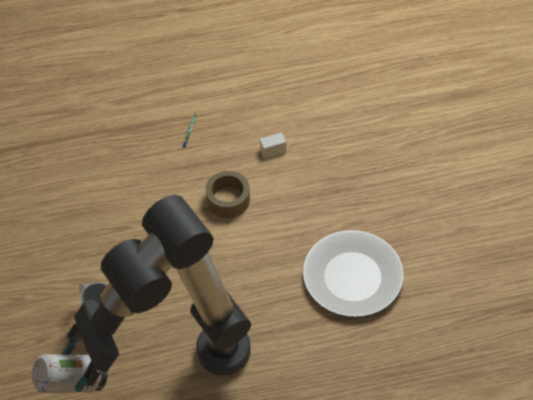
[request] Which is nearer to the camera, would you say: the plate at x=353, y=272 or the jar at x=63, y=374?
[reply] The jar
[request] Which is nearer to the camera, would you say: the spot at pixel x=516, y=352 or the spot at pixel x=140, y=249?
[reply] The spot at pixel x=140, y=249
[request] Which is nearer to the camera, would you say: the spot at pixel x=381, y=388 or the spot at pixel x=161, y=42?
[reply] The spot at pixel x=381, y=388
